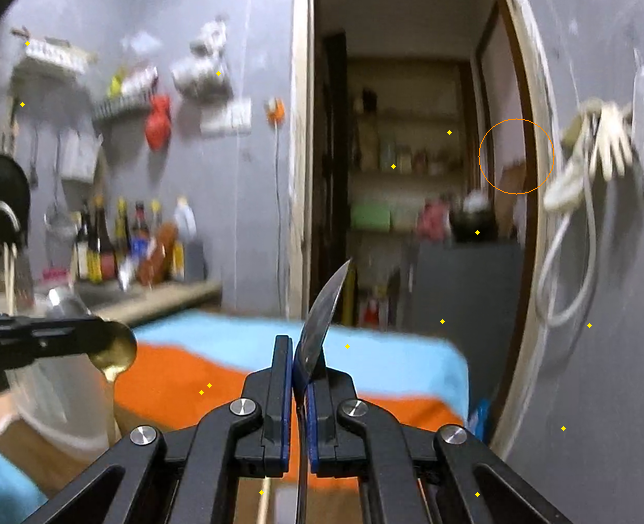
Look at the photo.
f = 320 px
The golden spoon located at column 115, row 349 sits 0.13 meters from the camera.
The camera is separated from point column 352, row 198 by 2.12 meters.
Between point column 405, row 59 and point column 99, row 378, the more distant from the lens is point column 405, row 59.
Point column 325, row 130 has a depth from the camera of 1.56 meters.
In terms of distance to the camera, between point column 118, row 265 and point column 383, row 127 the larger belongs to point column 383, row 127.
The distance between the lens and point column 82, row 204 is 0.88 meters.
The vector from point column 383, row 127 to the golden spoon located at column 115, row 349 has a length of 2.19 meters.
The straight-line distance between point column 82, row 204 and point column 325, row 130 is 1.19 meters.
